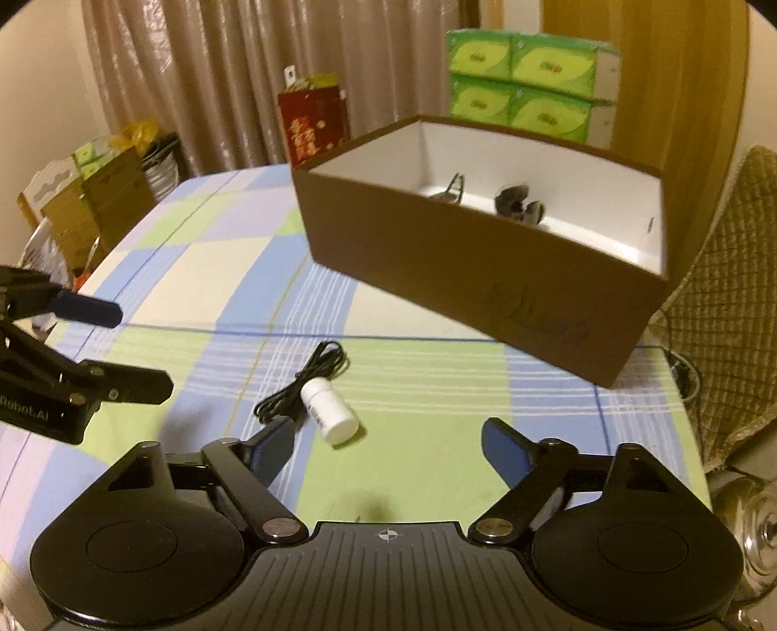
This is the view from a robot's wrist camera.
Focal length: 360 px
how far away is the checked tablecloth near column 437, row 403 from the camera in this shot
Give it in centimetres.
Its depth is about 27.4 cm.
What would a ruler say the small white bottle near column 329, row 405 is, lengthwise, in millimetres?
Roughly 53 mm at its longest.
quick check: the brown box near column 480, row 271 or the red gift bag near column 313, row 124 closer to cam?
The brown box is nearer the lens.
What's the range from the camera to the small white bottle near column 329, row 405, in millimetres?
Its depth is about 250 mm.
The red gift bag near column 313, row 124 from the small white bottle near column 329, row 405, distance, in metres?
Best guess: 0.456 m.
